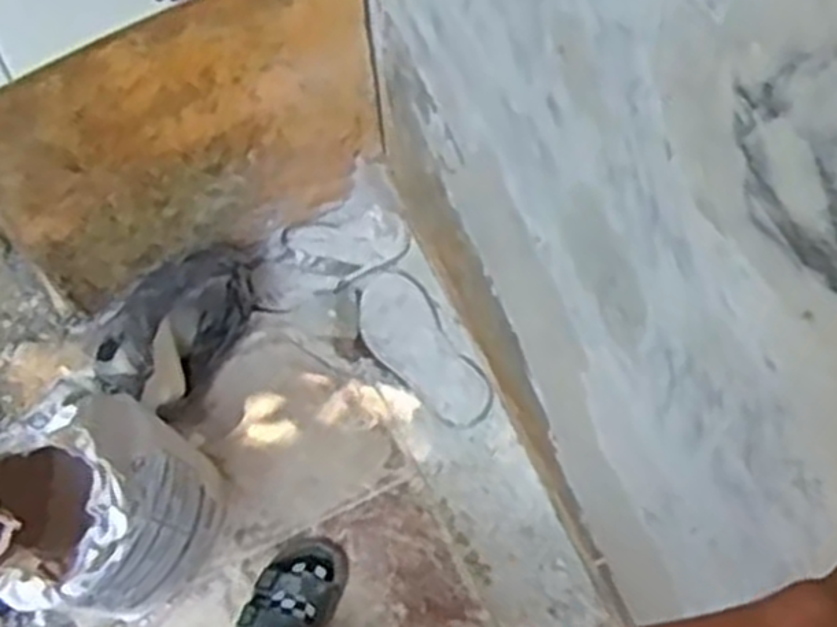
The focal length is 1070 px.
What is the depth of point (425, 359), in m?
1.637
